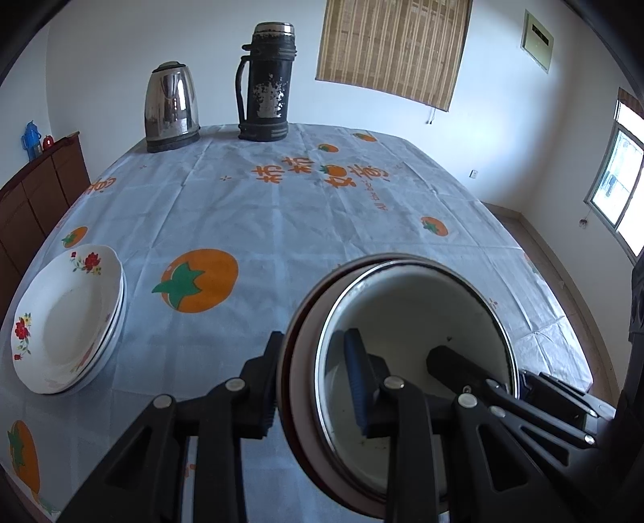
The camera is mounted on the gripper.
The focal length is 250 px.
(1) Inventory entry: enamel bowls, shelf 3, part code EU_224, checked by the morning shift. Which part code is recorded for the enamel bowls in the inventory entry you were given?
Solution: EU_224
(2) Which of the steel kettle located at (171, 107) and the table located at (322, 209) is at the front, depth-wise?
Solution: table
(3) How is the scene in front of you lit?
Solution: Soft daylight, fairly bright
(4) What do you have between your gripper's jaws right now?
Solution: A stack of round, bowl-like containers is at the gripper, with one jaw reaching inside the top one.
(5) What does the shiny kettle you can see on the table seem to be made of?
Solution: It seems to be made of polished metal, probably stainless steel.
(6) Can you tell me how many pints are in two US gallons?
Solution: 16 pints
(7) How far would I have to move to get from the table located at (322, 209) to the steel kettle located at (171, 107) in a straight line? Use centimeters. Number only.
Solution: 50.3
